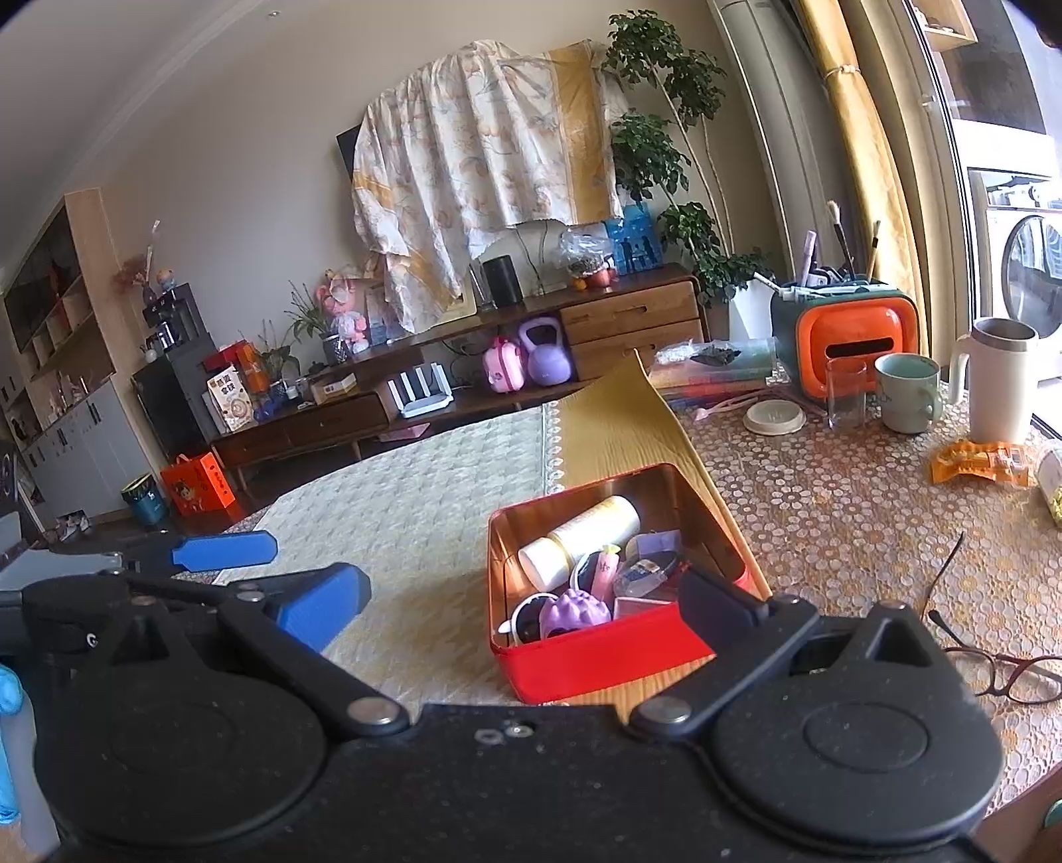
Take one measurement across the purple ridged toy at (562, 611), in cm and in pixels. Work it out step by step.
Real size ≈ 4.6 cm
Opposite edges: (539, 618), (601, 602)
Apparent size = √((601 - 539)² + (618 - 602)²) = 64 px
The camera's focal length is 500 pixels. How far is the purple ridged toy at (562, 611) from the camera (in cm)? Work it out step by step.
Depth = focal length · real size / apparent size = 500 · 4.6 / 64 = 35.9 cm
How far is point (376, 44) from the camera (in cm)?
158.1
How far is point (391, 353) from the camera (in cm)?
201.9
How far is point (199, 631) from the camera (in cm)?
7.1
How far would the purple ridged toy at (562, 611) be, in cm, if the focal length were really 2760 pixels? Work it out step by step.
Depth = focal length · real size / apparent size = 2760 · 4.6 / 64 = 198.4 cm
